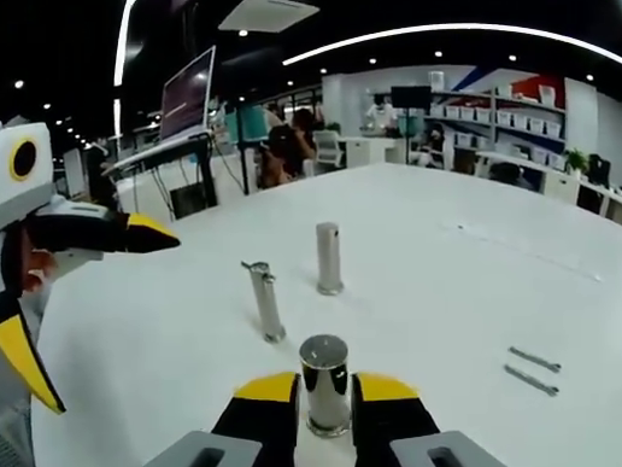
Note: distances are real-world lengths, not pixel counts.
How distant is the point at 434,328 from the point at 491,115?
5.43 meters

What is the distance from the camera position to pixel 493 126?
3691 millimetres

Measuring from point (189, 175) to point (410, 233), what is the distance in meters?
1.87

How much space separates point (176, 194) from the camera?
191.8 centimetres

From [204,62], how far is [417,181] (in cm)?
68.4

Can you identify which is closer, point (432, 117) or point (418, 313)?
point (418, 313)

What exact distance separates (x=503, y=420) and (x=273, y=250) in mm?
308

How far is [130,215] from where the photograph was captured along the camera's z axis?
0.559 feet

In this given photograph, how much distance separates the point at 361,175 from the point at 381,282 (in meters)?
0.59

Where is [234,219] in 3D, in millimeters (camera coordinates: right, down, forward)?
(-144, -29, 469)

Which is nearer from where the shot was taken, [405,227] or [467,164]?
[405,227]

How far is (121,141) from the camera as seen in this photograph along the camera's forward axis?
3.69 metres

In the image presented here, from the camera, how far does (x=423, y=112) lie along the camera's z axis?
15.289 ft

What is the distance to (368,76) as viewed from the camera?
5193 mm

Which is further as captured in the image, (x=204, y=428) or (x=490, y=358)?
(x=490, y=358)

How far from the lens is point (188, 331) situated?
7.70 inches

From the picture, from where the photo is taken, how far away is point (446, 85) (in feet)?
13.74

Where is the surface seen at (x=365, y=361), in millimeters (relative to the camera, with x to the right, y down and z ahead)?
(38, 87, 157)

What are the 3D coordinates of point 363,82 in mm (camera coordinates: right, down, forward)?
(1233, -3667, 5309)

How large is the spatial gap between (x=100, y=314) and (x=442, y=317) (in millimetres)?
366

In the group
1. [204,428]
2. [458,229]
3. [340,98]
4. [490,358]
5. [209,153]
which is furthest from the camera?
[340,98]

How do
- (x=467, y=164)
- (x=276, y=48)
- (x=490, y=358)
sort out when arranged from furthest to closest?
(x=467, y=164), (x=276, y=48), (x=490, y=358)

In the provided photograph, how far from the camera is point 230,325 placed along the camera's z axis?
0.20m
